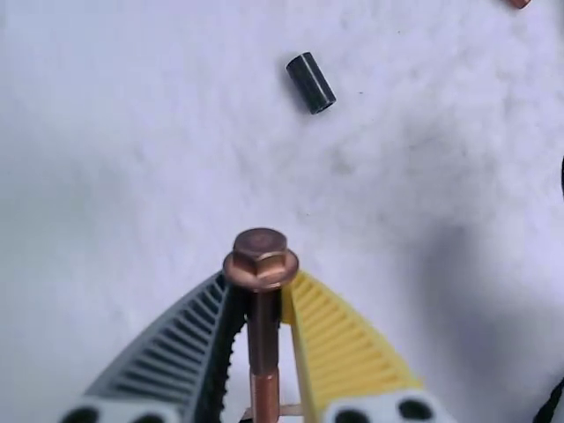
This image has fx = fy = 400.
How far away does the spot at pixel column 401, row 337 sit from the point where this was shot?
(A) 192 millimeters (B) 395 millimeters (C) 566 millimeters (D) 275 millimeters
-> (D) 275 millimeters
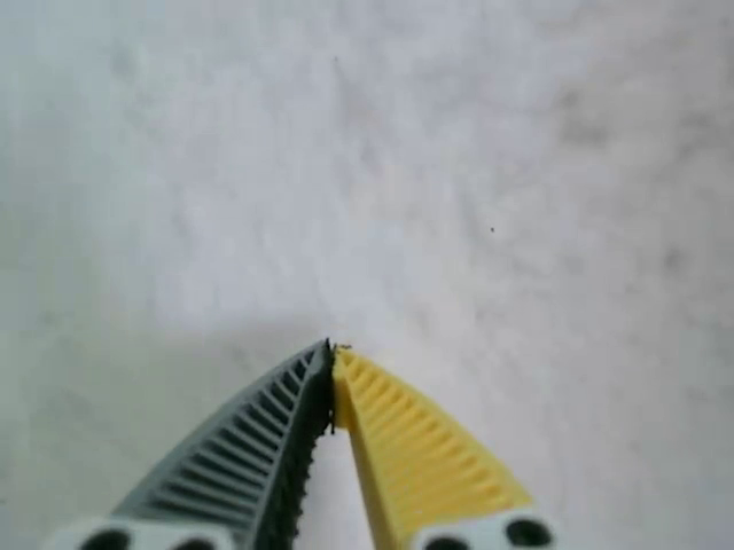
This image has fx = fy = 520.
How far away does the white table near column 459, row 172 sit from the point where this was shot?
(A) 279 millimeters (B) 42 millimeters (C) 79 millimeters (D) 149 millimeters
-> (D) 149 millimeters
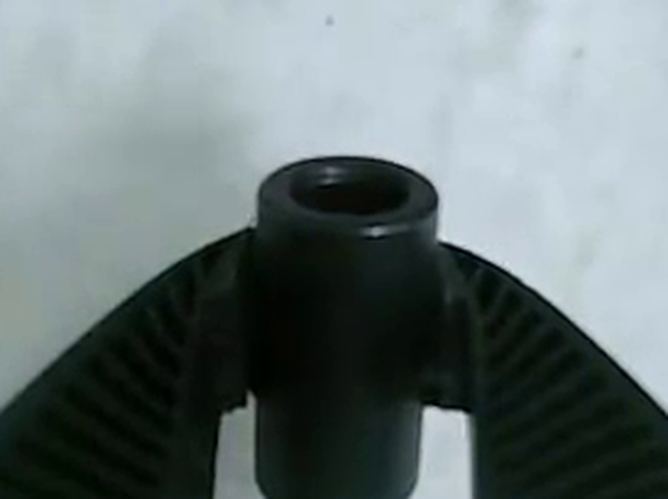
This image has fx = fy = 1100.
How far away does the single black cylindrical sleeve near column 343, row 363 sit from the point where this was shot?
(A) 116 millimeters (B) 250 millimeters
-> (A) 116 millimeters
